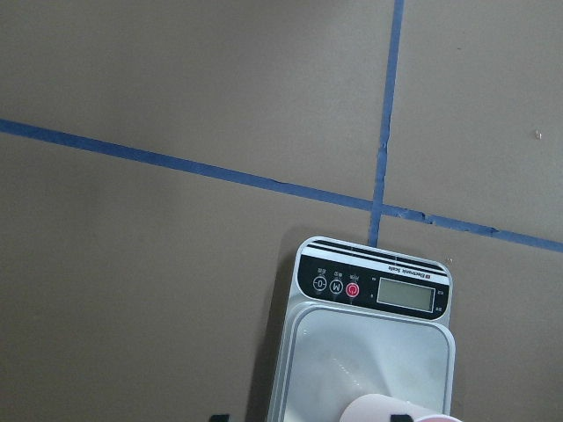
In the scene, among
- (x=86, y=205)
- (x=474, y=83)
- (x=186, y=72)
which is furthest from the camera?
(x=474, y=83)

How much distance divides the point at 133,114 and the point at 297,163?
146mm

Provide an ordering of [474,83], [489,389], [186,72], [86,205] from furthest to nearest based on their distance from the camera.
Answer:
[474,83] > [489,389] > [186,72] > [86,205]

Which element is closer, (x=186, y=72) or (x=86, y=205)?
(x=86, y=205)

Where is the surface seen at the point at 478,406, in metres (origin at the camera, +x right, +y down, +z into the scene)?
(0.184, 0.181, 0.381)

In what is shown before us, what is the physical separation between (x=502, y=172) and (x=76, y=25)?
42.1 cm

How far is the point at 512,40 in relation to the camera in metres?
0.45

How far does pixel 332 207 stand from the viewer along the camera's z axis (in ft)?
1.22

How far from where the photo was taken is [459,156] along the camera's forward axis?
410mm

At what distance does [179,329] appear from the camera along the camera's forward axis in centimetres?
32.8

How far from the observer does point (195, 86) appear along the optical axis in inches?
13.99

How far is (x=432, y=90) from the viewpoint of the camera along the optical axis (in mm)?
413

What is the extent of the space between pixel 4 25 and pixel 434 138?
0.39 m

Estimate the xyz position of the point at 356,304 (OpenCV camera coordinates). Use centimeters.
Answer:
(6.3, 7.7, 34.4)

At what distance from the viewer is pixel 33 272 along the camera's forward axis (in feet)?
1.01

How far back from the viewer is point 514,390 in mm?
392

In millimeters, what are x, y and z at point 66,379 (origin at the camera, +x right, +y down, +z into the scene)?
(-161, 124, 304)

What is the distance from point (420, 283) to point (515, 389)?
0.15 metres

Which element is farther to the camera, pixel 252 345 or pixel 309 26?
pixel 309 26

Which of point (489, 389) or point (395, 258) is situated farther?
point (489, 389)

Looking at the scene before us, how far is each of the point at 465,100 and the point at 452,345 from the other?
244mm

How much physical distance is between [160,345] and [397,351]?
190mm

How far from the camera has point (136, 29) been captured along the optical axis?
34.9 cm
